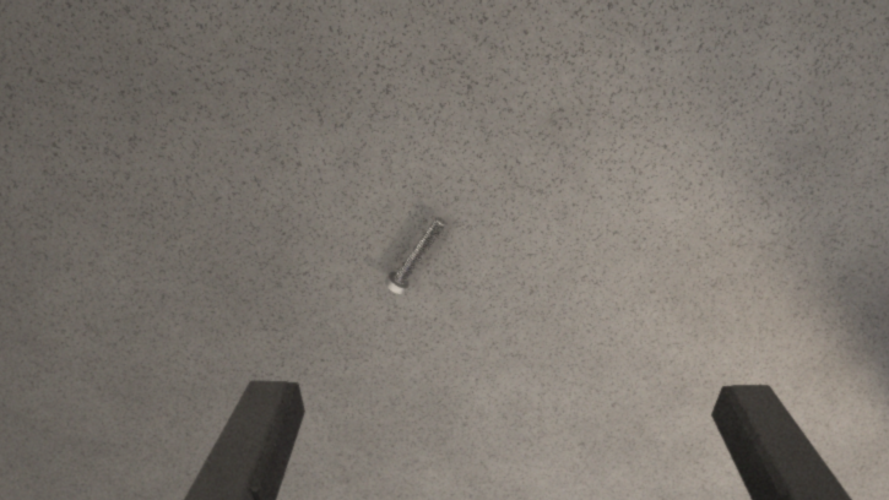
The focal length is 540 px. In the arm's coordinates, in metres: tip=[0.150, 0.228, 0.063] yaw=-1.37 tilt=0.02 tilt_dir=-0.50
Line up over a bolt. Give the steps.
Bolt: at (415, 257)
Where the gripper would land: (485, 161)
Error right in the picture ≈ -0.033 m
Error up in the picture ≈ -0.044 m
Picture right, in the arm's axes = (cos(yaw), sin(yaw)) = (cos(-1.37), sin(-1.37)) = (0.199, -0.980)
Picture up, in the arm's axes = (-sin(yaw), cos(yaw)) = (0.980, 0.199)
Move = error right × picture right + error up × picture up = -0.033 × (0.199, -0.980) + (-0.044) × (0.980, 0.199) = (-0.050, 0.024) m
Target = tip + move = (0.150, 0.228) + (-0.050, 0.024) = (0.100, 0.252) m
Distance to move = √((-0.050)² + 0.024²) = 0.055 m
Lined up to begin with (within 0.02 m)? 0.055 ≥ 0.02, so no
